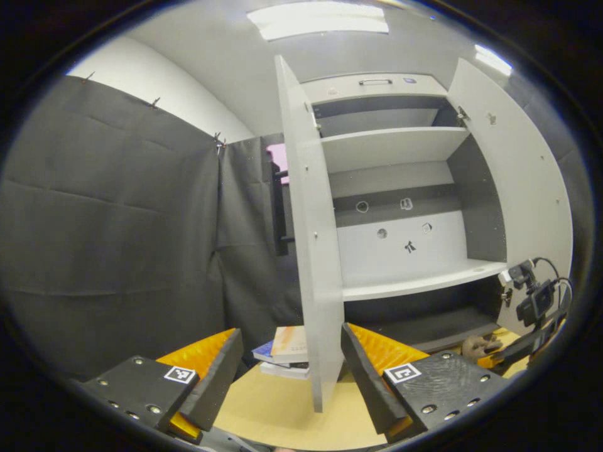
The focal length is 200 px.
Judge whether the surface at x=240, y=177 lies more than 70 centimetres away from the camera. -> Yes.
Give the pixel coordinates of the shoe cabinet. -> x=418, y=188
